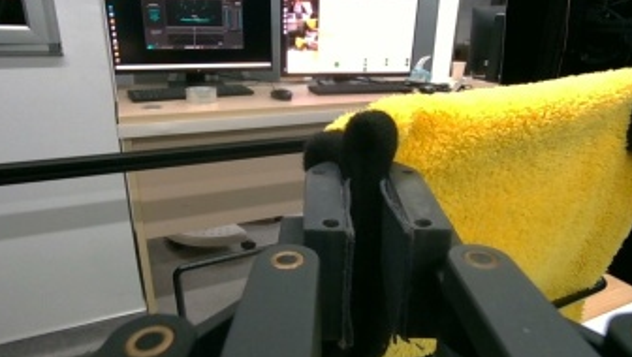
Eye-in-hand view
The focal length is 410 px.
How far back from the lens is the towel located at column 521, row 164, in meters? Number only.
0.15
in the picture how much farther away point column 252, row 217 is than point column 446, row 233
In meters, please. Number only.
1.42
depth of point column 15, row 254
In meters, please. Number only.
1.16
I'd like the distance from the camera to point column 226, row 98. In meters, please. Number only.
1.46
